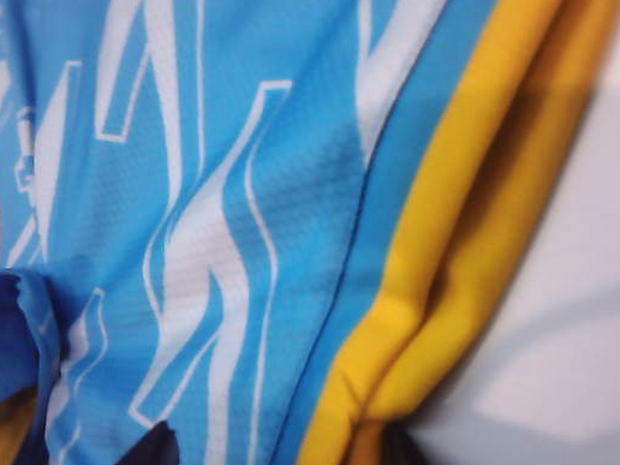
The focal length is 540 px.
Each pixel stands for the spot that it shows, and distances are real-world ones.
What's the as-the-crow-flies distance from the spot at pixel (574, 242) to the spot at pixel (501, 252)?

1.1 centimetres.

From where this photo was taken, how far away is the spot at pixel (331, 398)?
A) 43.7 centimetres
B) 93.7 centimetres
C) 9.5 centimetres
D) 20.4 centimetres

C)

The spot at pixel (501, 252) — depth?
A) 8.8 centimetres
B) 4.3 centimetres

A)

Work out how far the spot at pixel (574, 242) is from the camera's viewpoint.
A) 4.0 centimetres
B) 8.3 centimetres
C) 5.8 centimetres
D) 2.8 centimetres

B)

From this vantage point, how far off is the spot at pixel (519, 36)?
A) 35.0 centimetres
B) 8.5 centimetres
C) 4.2 centimetres
D) 17.3 centimetres

B)

Distance from camera to the spot at pixel (442, 347): does it exceed 5 centimetres?
A) No
B) Yes

B)

camera to the spot at pixel (538, 305) distance pls
A) 4.6 centimetres
B) 16.1 centimetres
C) 2.4 centimetres
D) 8.6 centimetres

D)

